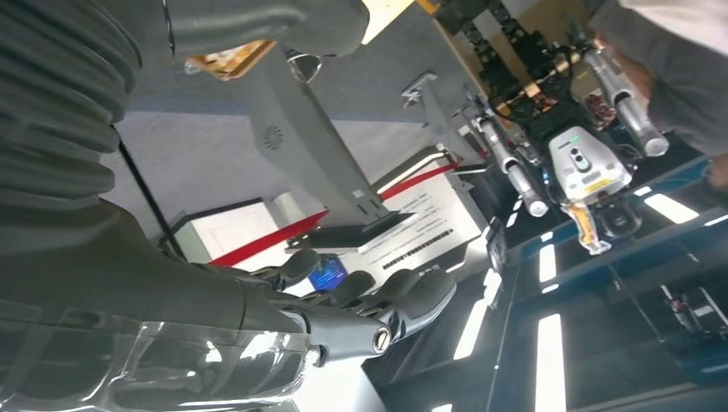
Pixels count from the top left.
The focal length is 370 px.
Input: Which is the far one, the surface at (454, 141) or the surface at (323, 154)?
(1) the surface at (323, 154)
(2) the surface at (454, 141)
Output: 2
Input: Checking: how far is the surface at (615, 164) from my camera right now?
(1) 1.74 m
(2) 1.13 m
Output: 1
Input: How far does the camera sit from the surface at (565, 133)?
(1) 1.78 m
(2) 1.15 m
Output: 1
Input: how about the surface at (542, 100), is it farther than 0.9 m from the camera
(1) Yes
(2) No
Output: 1
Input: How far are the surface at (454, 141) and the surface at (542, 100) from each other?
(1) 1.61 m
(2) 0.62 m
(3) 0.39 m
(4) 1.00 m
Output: 1
